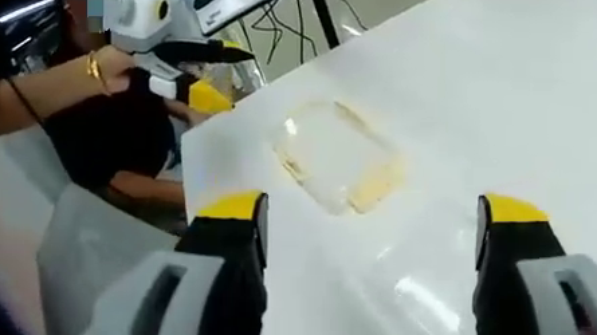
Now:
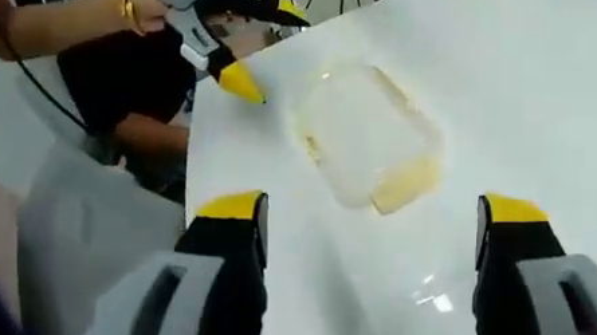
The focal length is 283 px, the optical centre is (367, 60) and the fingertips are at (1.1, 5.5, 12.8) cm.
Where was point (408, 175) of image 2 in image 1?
[377, 181]
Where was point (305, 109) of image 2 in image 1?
[284, 141]
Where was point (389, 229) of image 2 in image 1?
[368, 224]
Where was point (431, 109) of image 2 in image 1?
[389, 128]
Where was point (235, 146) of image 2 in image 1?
[225, 181]
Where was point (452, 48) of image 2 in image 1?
[402, 79]
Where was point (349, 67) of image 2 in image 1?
[316, 105]
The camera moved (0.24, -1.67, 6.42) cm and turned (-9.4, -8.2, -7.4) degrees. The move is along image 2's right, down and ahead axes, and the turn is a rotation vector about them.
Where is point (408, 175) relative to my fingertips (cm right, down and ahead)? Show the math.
Match in image 1: (377, 181)
Lens distortion: small
With the camera's turn undone = (377, 181) rotated by (9.4, 8.2, 7.4) degrees = (404, 133)
Shift in y = 133 − 175 = -42 px
Pixels from centre = 133 − 60 = 73 px
Depth = (focal length × move down − pixels from centre × move ahead) / shift = (283 × (-1.67) − 73 × 6.42) / (-42) = (-472.61 − 468.66) / (-42) = -941.27 / (-42) = 22.4 cm
Right of the camera ≈ 3.4 cm
Down from the camera ≈ 9.7 cm
Offset = (right, down, depth) − fingertips = (3.4, 9.7, 22.4) − (1.1, 5.5, 12.8) = (2.3, 4.2, 9.6) cm
Between the fingers? no
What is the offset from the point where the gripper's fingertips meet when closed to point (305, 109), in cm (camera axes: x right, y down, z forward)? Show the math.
Match in image 1: (284, 141)
Lens distortion: too large to triangulate
Estimated depth ≈ 31.6 cm
Right of the camera ≈ -7.2 cm
Down from the camera ≈ 5.6 cm
Offset = (right, down, depth) − fingertips = (-7.2, 5.6, 31.6) − (1.1, 5.5, 12.8) = (-8.3, 0.1, 18.8) cm
Between the fingers? no
